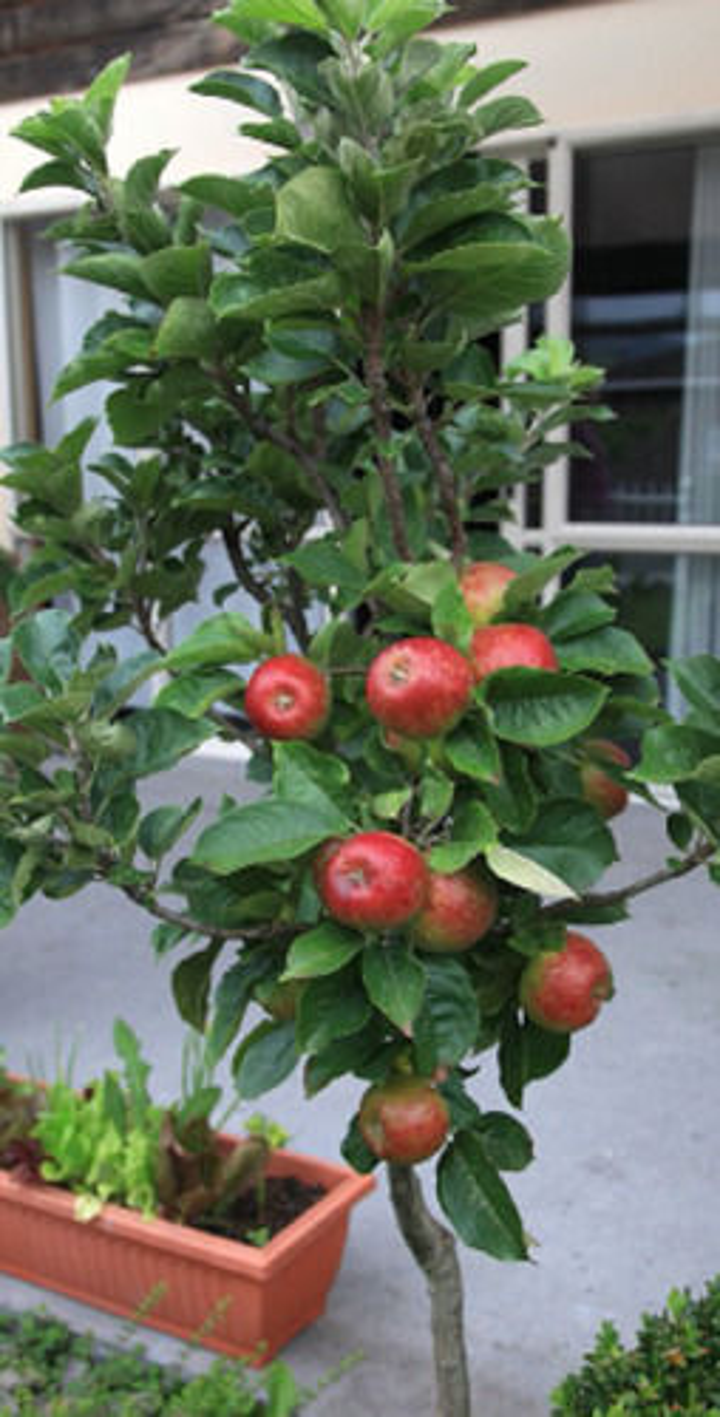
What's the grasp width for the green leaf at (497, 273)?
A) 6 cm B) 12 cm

A

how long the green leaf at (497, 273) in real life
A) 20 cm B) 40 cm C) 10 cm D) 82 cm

C

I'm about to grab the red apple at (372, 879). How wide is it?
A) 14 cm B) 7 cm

B

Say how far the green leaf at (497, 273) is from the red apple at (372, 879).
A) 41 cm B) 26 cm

A

